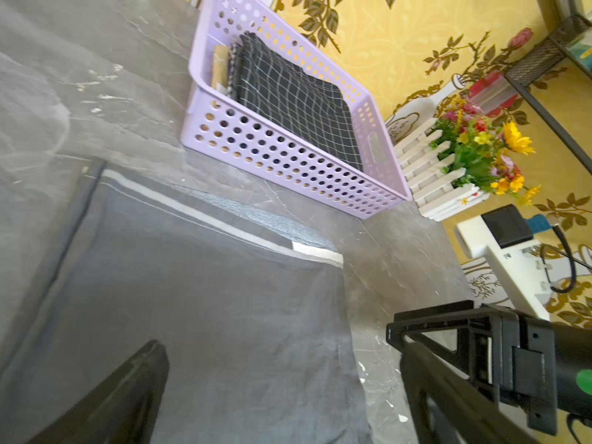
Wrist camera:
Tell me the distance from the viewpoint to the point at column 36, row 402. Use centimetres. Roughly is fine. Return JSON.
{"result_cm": 13}
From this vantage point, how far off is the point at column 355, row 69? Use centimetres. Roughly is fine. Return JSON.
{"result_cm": 58}
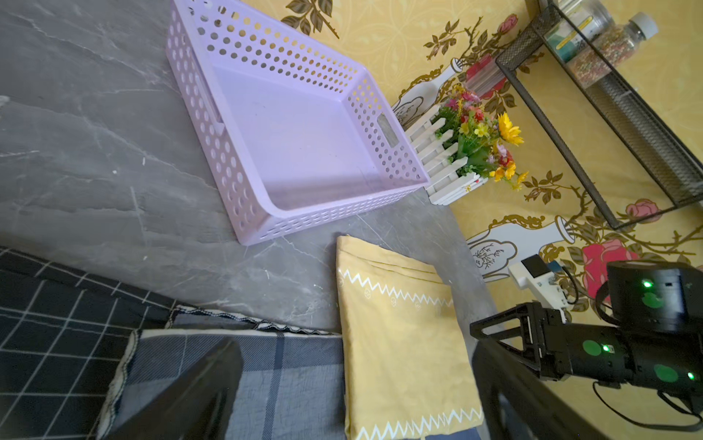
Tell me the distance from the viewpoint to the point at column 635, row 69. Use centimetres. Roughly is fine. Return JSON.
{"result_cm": 49}
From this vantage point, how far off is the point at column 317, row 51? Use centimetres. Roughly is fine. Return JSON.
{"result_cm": 39}
